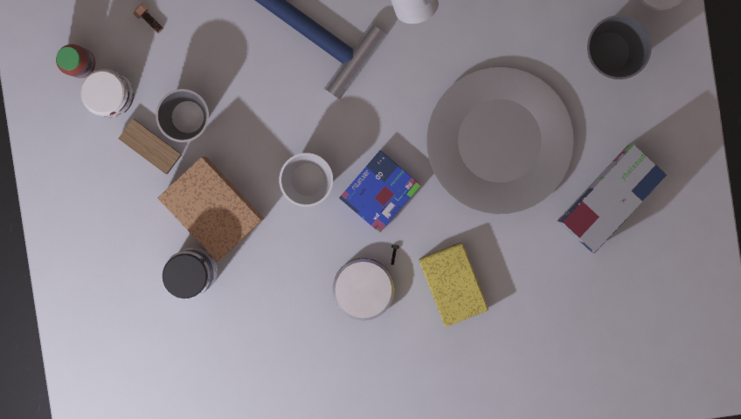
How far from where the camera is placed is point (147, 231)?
2.80 m

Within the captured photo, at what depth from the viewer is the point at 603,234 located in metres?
2.73

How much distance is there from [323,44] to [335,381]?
0.47 m

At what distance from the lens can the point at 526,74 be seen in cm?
278.2

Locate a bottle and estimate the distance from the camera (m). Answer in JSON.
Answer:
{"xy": [75, 61], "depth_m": 2.679}

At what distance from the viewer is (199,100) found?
273.4cm

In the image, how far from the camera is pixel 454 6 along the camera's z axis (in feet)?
9.17

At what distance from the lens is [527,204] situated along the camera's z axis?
2.79 metres

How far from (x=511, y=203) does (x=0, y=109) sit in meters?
1.09

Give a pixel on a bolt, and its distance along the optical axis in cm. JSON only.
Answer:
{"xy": [148, 17], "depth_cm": 278.3}

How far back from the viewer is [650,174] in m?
2.73

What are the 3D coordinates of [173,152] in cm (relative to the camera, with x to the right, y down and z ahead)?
(-27.0, -7.8, 277.7)

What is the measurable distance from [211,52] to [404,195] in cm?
33.2

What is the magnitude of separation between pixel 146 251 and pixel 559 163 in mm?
584

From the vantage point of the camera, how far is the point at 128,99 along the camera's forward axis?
2733 millimetres

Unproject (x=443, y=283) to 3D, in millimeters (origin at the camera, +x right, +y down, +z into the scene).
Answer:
(100, 101, 2764)
